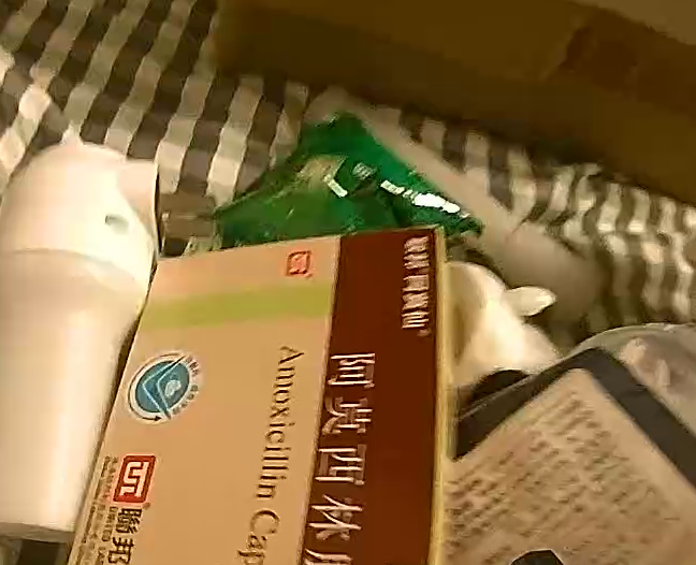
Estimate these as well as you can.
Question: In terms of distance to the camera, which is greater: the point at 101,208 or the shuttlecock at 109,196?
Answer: I can't tell, because I don't see any shuttlecock.

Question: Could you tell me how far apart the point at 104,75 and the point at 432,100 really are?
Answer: Estimated: 0.125 metres.

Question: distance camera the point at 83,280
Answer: Somewhere near 0.143 metres.

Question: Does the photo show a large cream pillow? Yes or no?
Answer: No

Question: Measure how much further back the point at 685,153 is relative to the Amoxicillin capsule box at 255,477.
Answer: The point at 685,153 is 0.151 metres farther back.

